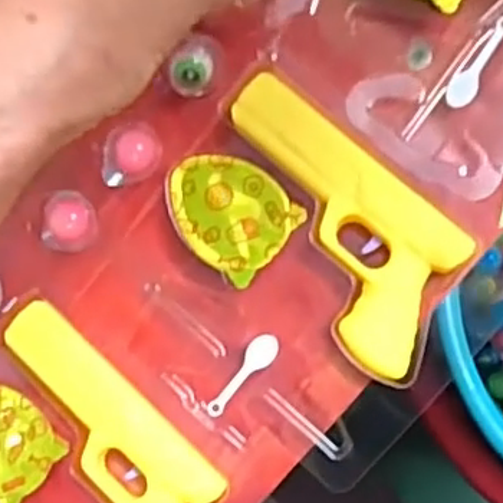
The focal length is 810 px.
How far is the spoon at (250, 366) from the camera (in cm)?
32.4
